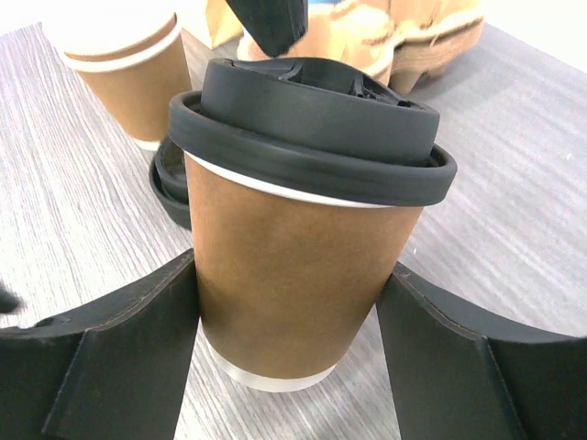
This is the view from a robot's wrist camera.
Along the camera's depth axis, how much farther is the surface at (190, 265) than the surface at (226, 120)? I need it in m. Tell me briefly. 0.042 metres more distance.
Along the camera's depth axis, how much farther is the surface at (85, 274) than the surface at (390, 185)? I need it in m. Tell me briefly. 0.173 metres more distance.
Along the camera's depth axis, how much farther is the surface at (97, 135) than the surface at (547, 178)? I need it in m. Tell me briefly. 0.059 metres more distance.
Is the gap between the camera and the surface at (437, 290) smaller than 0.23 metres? yes
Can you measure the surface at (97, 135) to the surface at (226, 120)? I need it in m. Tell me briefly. About 0.303 metres, straight-line.
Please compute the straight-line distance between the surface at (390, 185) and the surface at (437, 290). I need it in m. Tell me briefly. Roughly 0.041 metres in a straight line.
